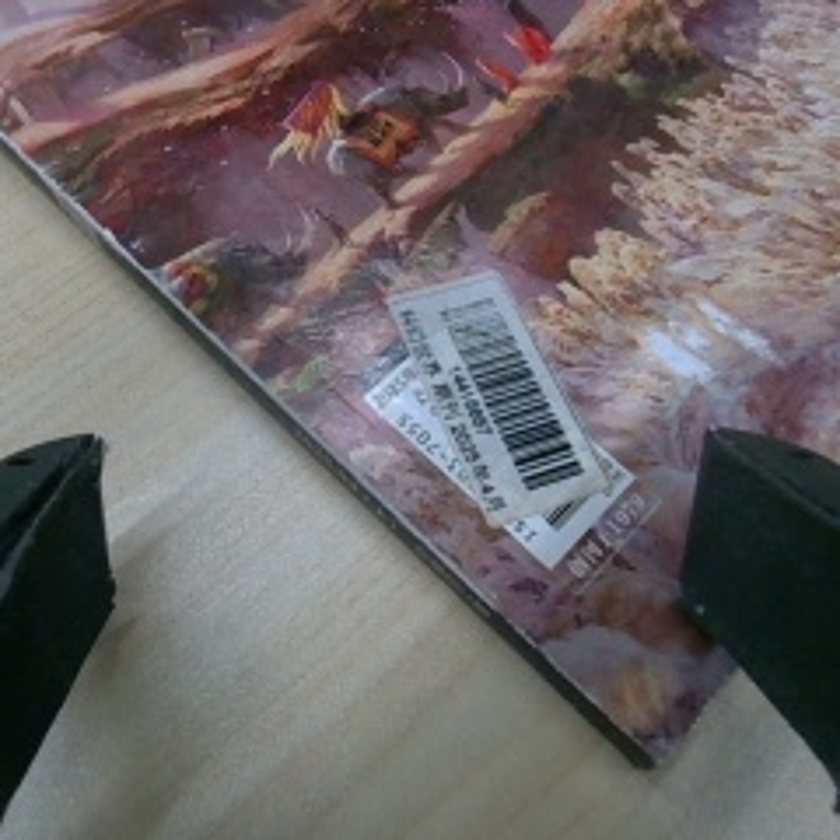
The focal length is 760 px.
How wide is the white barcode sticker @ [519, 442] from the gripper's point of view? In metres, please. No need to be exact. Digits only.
0.02
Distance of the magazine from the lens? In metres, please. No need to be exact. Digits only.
0.13
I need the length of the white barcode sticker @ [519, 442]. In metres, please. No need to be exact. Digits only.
0.04
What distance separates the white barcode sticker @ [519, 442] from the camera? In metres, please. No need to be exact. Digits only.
0.11
